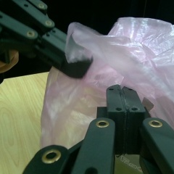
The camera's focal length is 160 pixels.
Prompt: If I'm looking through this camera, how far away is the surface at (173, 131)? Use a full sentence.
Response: From the viewpoint of this photo, the surface at (173, 131) is 6.1 centimetres away.

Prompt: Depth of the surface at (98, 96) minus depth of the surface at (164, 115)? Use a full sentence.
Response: Compared with the surface at (164, 115), the surface at (98, 96) is farther from the lens by 2.5 centimetres.

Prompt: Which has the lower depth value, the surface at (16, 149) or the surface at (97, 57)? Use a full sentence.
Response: Comparing how far the surface at (16, 149) and the surface at (97, 57) are from the camera, the nearer is the surface at (97, 57).

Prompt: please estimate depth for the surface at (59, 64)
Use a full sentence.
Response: Relative to the camera, the surface at (59, 64) sits at a depth of 12.6 centimetres.

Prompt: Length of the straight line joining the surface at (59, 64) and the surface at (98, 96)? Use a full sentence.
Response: The distance separating the surface at (59, 64) and the surface at (98, 96) is roughly 3.8 centimetres.

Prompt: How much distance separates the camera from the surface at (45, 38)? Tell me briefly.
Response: The camera depth at the surface at (45, 38) is 12.2 centimetres.

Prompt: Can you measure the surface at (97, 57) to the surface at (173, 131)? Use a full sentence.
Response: The distance of the surface at (97, 57) from the surface at (173, 131) is about 6.9 centimetres.

